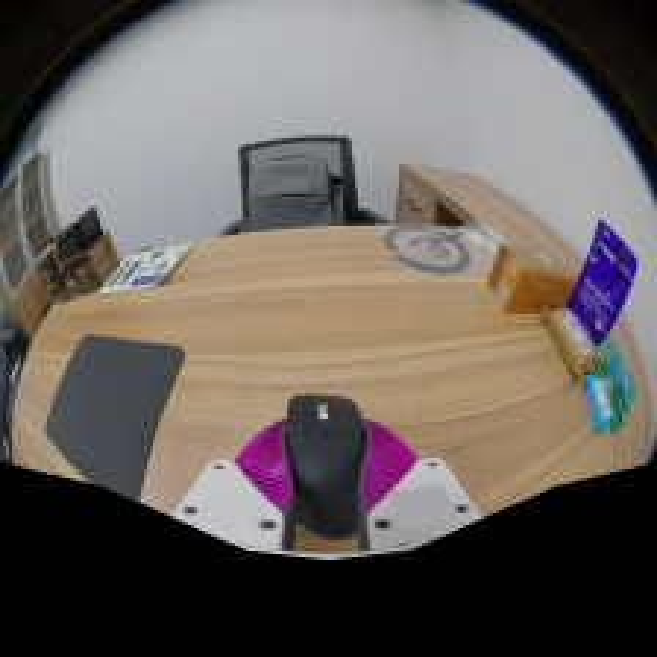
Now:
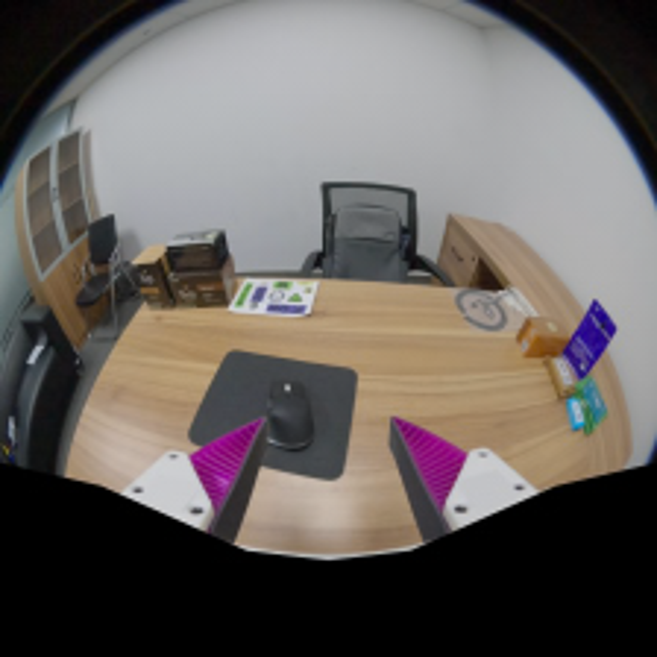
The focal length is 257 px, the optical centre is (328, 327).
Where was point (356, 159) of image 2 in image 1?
[294, 125]
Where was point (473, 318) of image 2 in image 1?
[411, 258]
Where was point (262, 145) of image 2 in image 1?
[196, 127]
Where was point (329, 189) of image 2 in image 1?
[248, 151]
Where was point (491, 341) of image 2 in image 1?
[441, 289]
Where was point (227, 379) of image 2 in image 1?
[73, 368]
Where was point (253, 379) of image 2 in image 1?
[88, 367]
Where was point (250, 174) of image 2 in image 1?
[187, 159]
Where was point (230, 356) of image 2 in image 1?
[83, 342]
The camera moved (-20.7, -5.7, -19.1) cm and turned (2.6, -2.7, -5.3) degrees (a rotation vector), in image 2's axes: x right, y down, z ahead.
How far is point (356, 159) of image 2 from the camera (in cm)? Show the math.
Same point in image 1: (294, 125)
Lens distortion: too large to triangulate
Depth by eye ≈ 134.8 cm
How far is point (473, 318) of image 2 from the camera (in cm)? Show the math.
Same point in image 1: (411, 258)
Lens distortion: too large to triangulate
Depth by eye ≈ 57.5 cm
